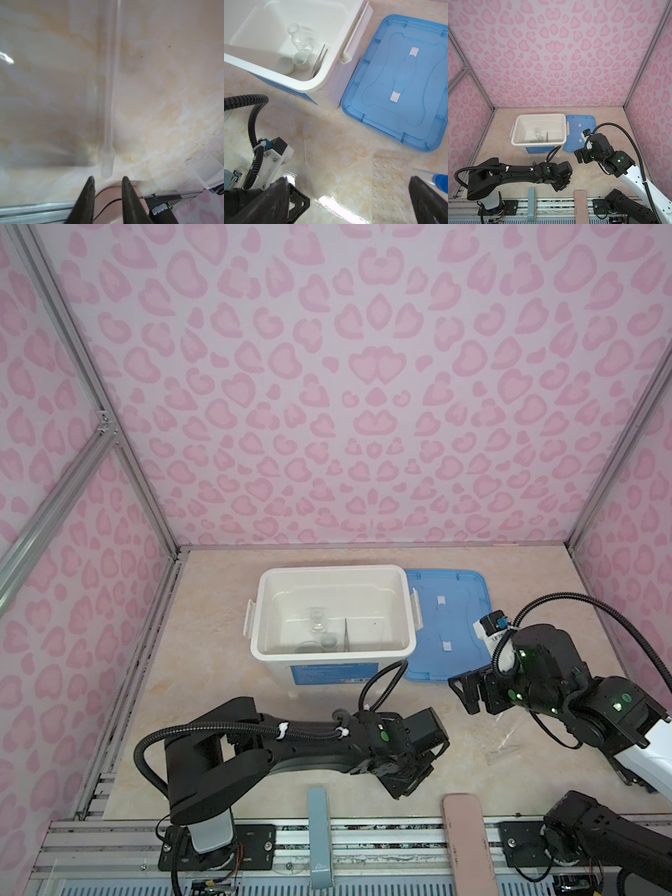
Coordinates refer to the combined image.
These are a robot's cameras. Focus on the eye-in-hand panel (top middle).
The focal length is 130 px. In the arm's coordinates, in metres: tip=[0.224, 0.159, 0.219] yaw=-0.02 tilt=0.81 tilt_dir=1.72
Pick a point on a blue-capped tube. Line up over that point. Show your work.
Blue-capped tube: at (444, 183)
Where the gripper would land: (361, 166)
Offset right in the image ~ 0.093 m
Offset up in the image ~ -0.006 m
Image right, in the arm's axes = (cos(yaw), sin(yaw)) = (cos(-0.02), sin(-0.02)) = (1.000, -0.020)
Image up, in the arm's axes = (-sin(yaw), cos(yaw)) = (0.020, 1.000)
Move = offset right * image right + offset up * image up = 0.093 * (1.000, -0.020) + (-0.006) * (0.020, 1.000) = (0.093, -0.008) m
Goal = tip + move = (0.224, 0.159) + (0.093, -0.008) = (0.317, 0.151) m
Distance to move = sqrt(0.093**2 + (-0.008)**2) = 0.093 m
Lined up already (within 0.02 m)? 0.093 >= 0.02, so no
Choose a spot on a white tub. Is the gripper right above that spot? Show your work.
White tub: at (305, 85)
Where the gripper would land: (361, 166)
Offset right in the image ~ -0.064 m
Offset up in the image ~ 0.107 m
Image right, in the arm's axes = (cos(yaw), sin(yaw)) = (cos(-0.02), sin(-0.02)) = (1.000, -0.020)
Image up, in the arm's axes = (-sin(yaw), cos(yaw)) = (0.020, 1.000)
Move = offset right * image right + offset up * image up = -0.064 * (1.000, -0.020) + 0.107 * (0.020, 1.000) = (-0.062, 0.108) m
Goal = tip + move = (0.224, 0.159) + (-0.062, 0.108) = (0.162, 0.267) m
Distance to move = sqrt((-0.062)**2 + 0.108**2) = 0.125 m
Lined up (within 0.02 m)? 0.125 >= 0.02, so no
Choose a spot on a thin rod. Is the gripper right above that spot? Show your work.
Thin rod: at (306, 164)
Where the gripper would land: (361, 166)
Offset right in the image ~ -0.138 m
Offset up in the image ~ 0.002 m
Image right, in the arm's axes = (cos(yaw), sin(yaw)) = (cos(-0.02), sin(-0.02)) = (1.000, -0.020)
Image up, in the arm's axes = (-sin(yaw), cos(yaw)) = (0.020, 1.000)
Move = offset right * image right + offset up * image up = -0.138 * (1.000, -0.020) + 0.002 * (0.020, 1.000) = (-0.138, 0.005) m
Goal = tip + move = (0.224, 0.159) + (-0.138, 0.005) = (0.086, 0.164) m
Distance to move = sqrt((-0.138)**2 + 0.005**2) = 0.138 m
Lined up (within 0.02 m)? 0.138 >= 0.02, so no
